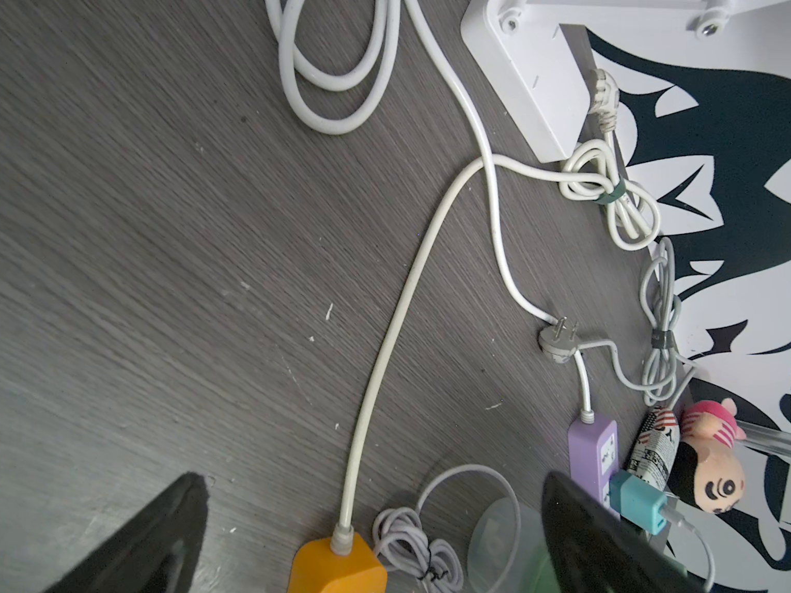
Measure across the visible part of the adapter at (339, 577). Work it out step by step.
Actual size ~ 5.6 cm
Edge pixels: (290, 577), (386, 577)
Size in the image = 386 - 290 = 96 px
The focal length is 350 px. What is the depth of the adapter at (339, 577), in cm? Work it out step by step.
Distance from the camera = focal length * actual size / size in the image = 350 * 5.6 / 96 = 20.4 cm
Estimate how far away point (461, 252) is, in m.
0.264
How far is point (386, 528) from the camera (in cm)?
23.1
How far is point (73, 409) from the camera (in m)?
0.138
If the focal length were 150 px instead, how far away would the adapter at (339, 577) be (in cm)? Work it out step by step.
Distance from the camera = focal length * actual size / size in the image = 150 * 5.6 / 96 = 8.8 cm
